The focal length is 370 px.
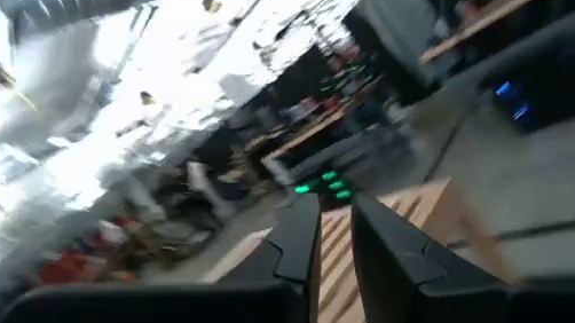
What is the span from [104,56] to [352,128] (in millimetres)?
2399

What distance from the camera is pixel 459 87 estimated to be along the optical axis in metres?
2.87

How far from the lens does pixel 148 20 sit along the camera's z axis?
3.44 meters

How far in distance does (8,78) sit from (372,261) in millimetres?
3266

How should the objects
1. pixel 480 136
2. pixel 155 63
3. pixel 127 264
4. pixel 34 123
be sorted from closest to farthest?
pixel 480 136
pixel 34 123
pixel 155 63
pixel 127 264

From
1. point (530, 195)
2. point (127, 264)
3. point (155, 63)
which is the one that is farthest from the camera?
point (127, 264)

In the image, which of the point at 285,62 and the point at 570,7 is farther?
the point at 285,62

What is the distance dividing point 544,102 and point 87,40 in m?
3.56

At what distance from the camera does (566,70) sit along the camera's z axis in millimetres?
2329

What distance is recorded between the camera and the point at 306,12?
3754 millimetres

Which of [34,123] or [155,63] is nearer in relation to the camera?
[34,123]

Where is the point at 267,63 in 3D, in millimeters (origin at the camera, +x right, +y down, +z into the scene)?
(-208, -1030, 3926)

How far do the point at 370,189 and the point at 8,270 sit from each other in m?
3.79

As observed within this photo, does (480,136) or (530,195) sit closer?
(530,195)

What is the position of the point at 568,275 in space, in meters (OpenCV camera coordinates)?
(1.062, 0.431, 1.380)

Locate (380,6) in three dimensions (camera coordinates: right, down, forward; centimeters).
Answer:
(83.7, -139.0, 329.1)

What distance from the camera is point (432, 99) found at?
372.5 centimetres

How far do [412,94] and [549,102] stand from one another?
121.2cm

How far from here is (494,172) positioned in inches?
94.19

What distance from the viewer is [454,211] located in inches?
12.18

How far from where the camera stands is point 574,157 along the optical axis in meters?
1.97

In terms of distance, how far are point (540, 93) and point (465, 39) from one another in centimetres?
64.9

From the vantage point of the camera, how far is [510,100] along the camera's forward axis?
101.62 inches
